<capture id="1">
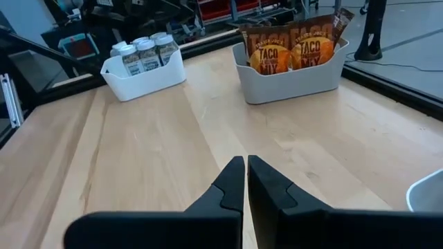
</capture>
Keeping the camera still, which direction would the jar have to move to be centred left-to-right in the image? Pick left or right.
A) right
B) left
A)
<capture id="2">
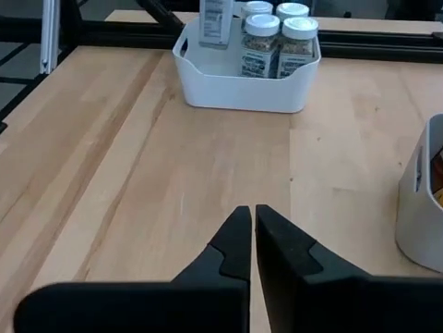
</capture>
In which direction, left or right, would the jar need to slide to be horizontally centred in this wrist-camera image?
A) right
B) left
B)
